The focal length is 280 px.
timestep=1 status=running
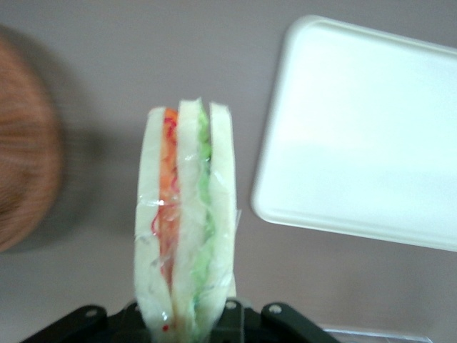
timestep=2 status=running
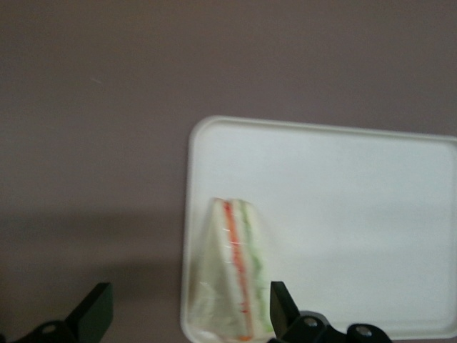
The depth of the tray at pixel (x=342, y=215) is 36.0 centimeters.
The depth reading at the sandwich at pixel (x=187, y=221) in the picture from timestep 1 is 10.5 centimeters.
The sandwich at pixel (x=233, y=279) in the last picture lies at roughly 31.9 centimeters from the camera.
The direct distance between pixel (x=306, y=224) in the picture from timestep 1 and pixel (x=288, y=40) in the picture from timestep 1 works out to 25.3 centimeters.
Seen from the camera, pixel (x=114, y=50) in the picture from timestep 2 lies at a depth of 32.6 centimeters.
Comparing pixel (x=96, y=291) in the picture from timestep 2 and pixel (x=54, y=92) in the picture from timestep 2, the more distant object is pixel (x=54, y=92) in the picture from timestep 2.
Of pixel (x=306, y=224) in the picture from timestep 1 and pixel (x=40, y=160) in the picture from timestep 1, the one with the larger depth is pixel (x=306, y=224) in the picture from timestep 1.
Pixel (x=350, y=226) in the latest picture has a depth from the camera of 36.1 centimeters.
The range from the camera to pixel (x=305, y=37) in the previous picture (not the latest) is 34.7 centimeters.
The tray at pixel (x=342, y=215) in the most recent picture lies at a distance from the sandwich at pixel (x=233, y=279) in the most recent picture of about 16.3 centimeters.
